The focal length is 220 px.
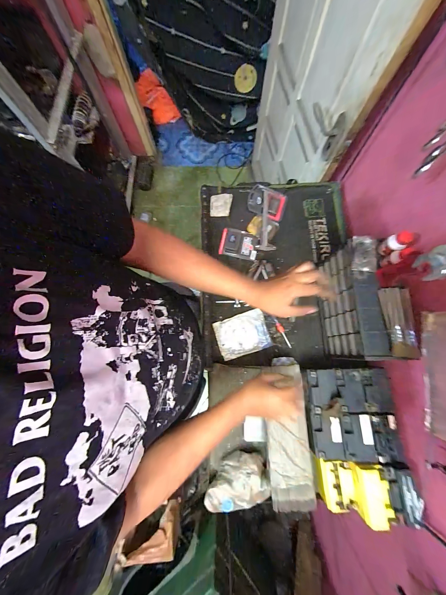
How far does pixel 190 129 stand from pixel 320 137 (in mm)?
1432

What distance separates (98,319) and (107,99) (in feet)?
5.328

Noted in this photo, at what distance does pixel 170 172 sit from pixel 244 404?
1.760m

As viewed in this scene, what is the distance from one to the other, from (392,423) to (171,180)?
1.838m

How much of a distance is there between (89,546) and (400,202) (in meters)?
1.876

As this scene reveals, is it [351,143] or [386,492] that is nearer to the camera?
[386,492]

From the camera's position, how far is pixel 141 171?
1.646 m

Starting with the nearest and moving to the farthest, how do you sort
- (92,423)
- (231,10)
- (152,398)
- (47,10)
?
(92,423) < (152,398) < (47,10) < (231,10)

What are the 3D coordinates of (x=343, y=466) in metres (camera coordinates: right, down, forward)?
(0.304, 0.429, 0.562)

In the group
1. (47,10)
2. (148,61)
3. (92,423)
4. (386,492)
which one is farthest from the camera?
(148,61)

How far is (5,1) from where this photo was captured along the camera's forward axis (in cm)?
82.7

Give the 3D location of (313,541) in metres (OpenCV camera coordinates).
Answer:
(0.442, 1.193, 1.083)

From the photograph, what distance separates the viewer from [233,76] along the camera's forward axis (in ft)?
4.410

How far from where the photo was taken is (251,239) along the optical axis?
0.783m

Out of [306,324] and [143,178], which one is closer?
[306,324]

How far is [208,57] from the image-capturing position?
1284mm

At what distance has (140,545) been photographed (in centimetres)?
83.0

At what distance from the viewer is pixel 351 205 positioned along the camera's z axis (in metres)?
0.745

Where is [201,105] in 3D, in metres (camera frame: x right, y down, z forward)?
(-0.151, -1.351, 1.559)

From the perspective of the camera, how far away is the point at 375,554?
94.9 centimetres

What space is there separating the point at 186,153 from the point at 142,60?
0.565 m

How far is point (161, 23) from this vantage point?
113.0cm
